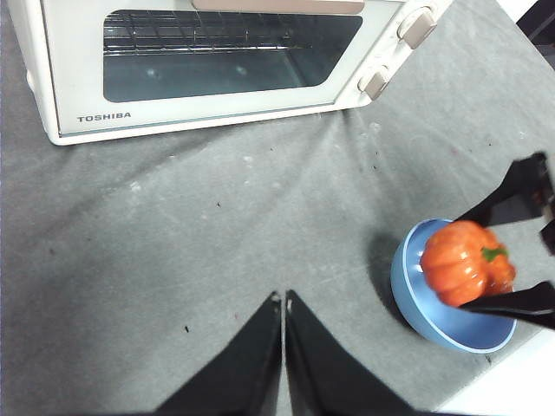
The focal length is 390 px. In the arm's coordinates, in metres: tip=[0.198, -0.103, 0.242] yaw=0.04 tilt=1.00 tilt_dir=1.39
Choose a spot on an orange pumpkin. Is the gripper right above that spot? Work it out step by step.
Orange pumpkin: pixel (465, 264)
Going straight down, the gripper lands at: (189, 407)
Gap right in the image ≈ 0.206 m
Gap up in the image ≈ 0.107 m
Image right, in the arm's axes = (cos(yaw), sin(yaw)) = (cos(0.04), sin(0.04)) = (0.999, 0.040)
Image up, in the arm's axes = (-sin(yaw), cos(yaw)) = (-0.040, 0.999)
Move = gap right · image right + gap up · image up = 0.206 · (0.999, 0.040) + 0.107 · (-0.040, 0.999) = (0.202, 0.115) m
Target = tip + move = (0.198, -0.103) + (0.202, 0.115) = (0.400, 0.012) m
Distance to move = √(0.202² + 0.115²) = 0.232 m
Lined up (within 0.02 m)? 0.232 ≥ 0.02, so no
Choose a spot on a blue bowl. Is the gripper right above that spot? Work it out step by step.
Blue bowl: pixel (455, 328)
Going straight down, the gripper lands at: (189, 407)
Gap right in the image ≈ 0.259 m
Gap up in the image ≈ 0.084 m
Image right, in the arm's axes = (cos(yaw), sin(yaw)) = (cos(0.04), sin(0.04)) = (0.999, 0.040)
Image up, in the arm's axes = (-sin(yaw), cos(yaw)) = (-0.040, 0.999)
Move = gap right · image right + gap up · image up = 0.259 · (0.999, 0.040) + 0.084 · (-0.040, 0.999) = (0.255, 0.094) m
Target = tip + move = (0.198, -0.103) + (0.255, 0.094) = (0.453, -0.009) m
Distance to move = √(0.255² + 0.094²) = 0.272 m
Lined up (within 0.02 m)? 0.272 ≥ 0.02, so no
